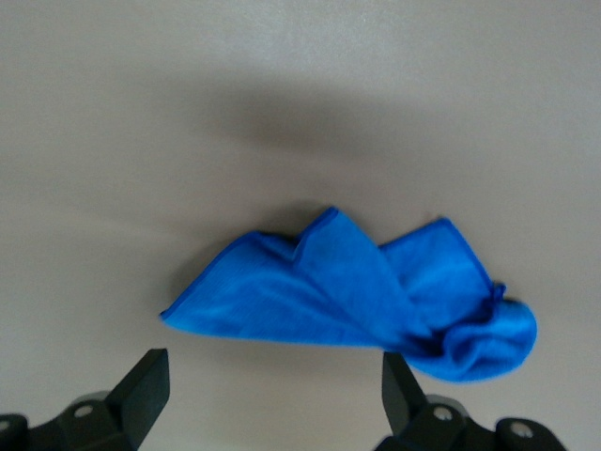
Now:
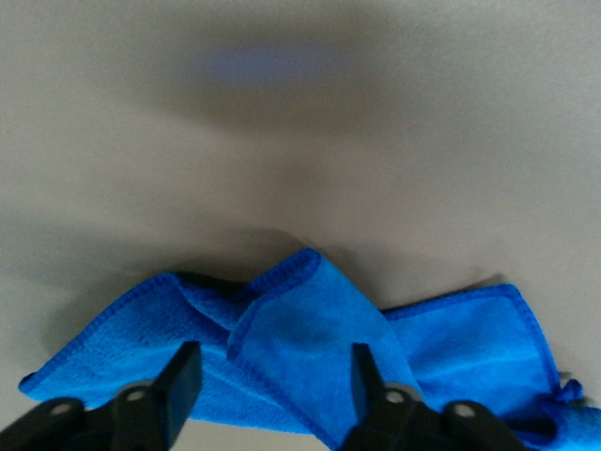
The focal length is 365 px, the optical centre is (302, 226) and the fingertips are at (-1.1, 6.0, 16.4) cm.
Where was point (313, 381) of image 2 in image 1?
[342, 286]
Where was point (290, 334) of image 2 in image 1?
[326, 258]
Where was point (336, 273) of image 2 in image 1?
[348, 219]
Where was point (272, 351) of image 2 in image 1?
[316, 267]
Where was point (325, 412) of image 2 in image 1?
[351, 304]
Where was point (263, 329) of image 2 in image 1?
[310, 255]
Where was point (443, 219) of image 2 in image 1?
[401, 184]
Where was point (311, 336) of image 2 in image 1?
[338, 256]
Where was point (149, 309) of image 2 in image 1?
[243, 252]
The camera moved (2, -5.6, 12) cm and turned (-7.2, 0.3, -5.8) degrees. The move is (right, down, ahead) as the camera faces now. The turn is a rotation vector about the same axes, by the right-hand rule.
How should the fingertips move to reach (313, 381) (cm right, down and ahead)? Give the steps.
Same point in image 1: (342, 286)
Lens distortion: small
With the camera's turn undone = (342, 286) rotated by (7.2, -0.3, 5.8) degrees = (336, 243)
Disparity in y = 243 − 381 = -138 px
Pixels from centre = 243 − 226 = 17 px
Depth = (focal length × move down − pixels from centre × move ahead) ÷ disparity = (365 × (-5.6) − 17 × 12) ÷ (-138) = (-2044 − 204) ÷ (-138) = -2248 ÷ (-138) = 16.3 cm
Right of the camera = (x − centre x) × depth ÷ focal length = (313 − 302) × 16.3 ÷ 365 = 0.5 cm
Down from the camera = (y − centre y) × depth ÷ focal length = (381 − 226) × 16.3 ÷ 365 = 6.9 cm
Offset = (right, down, depth) − fingertips = (0.5, 6.9, 16.3) − (-1.1, 6.0, 16.4) = (1.6, 0.9, -0.1) cm
Between the fingers? yes
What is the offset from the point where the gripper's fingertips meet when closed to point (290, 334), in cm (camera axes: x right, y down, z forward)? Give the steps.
Same point in image 1: (326, 258)
Lens distortion: small
With the camera's turn undone = (326, 258) rotated by (7.2, -0.3, 5.8) degrees = (323, 214)
Disparity in y = 214 − 334 = -120 px
Pixels from centre = 214 − 226 = -12 px
Depth = (focal length × move down − pixels from centre × move ahead) ÷ disparity = (365 × (-5.6) − (-12) × 12) ÷ (-120) = (-2044 − (-144)) ÷ (-120) = -1900 ÷ (-120) = 15.8 cm
Right of the camera = (x − centre x) × depth ÷ focal length = (290 − 302) × 15.8 ÷ 365 = -0.5 cm
Down from the camera = (y − centre y) × depth ÷ focal length = (334 − 226) × 15.8 ÷ 365 = 4.7 cm
Offset = (right, down, depth) − fingertips = (-0.5, 4.7, 15.8) − (-1.1, 6.0, 16.4) = (0.6, -1.3, -0.6) cm
Between the fingers? maybe
